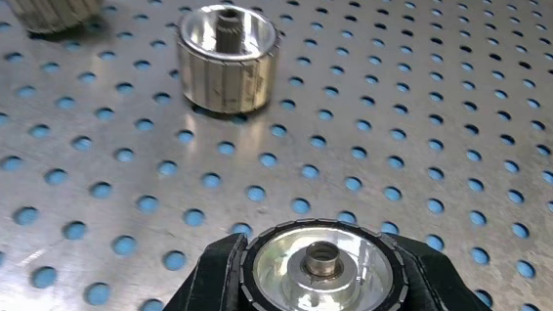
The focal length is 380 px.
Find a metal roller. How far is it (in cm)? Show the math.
Position in the image: (229, 44)
Endpoints: (228, 5), (228, 112)
Span in pixels = 112 - 5 = 107 px
True span ≈ 3.9 cm
Depth = focal length × true span / span in pixels = 380 × 3.9 / 107 = 13.9 cm
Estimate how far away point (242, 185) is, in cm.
13.4
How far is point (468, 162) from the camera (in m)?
0.15
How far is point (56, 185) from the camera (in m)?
0.12
